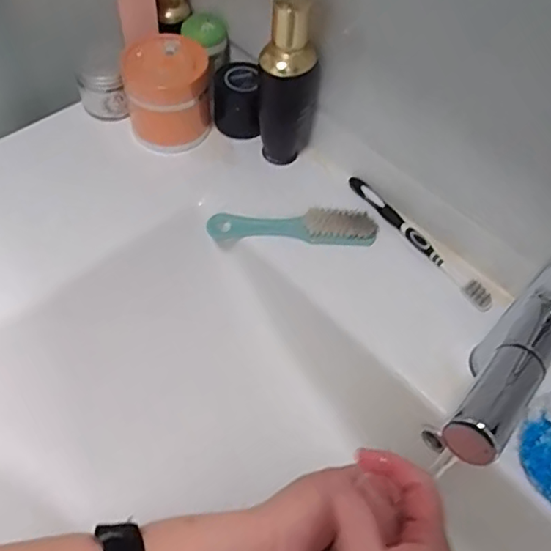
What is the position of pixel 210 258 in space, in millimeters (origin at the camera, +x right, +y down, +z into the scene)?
(-63, -17, 550)

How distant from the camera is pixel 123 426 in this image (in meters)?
0.537

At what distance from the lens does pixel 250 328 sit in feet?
1.818

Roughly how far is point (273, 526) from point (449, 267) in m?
0.291

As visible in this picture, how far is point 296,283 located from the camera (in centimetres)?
54.3

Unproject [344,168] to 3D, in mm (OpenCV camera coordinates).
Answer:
(71, -110, 582)

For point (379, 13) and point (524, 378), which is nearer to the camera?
point (524, 378)

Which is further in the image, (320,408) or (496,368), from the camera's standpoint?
(320,408)

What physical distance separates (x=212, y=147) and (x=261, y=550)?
42.0 centimetres

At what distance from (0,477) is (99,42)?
1.843 ft

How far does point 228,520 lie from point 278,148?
38.0 centimetres

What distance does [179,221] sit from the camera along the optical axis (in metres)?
0.551

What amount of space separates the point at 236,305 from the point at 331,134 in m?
0.199

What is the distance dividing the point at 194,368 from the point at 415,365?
0.210m

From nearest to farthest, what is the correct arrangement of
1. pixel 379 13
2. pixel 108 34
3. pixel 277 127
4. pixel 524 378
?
pixel 524 378 → pixel 379 13 → pixel 277 127 → pixel 108 34

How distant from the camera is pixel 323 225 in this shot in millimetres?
537

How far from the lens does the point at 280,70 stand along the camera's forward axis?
1.651 ft

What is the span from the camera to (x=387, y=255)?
526 mm

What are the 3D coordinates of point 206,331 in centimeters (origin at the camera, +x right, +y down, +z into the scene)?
(-6.8, 5.5, 55.2)

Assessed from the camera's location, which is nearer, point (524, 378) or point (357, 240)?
point (524, 378)

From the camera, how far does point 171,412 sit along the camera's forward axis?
54.8 centimetres

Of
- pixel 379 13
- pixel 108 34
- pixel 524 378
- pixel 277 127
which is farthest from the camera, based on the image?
pixel 108 34

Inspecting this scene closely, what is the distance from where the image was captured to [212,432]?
548mm
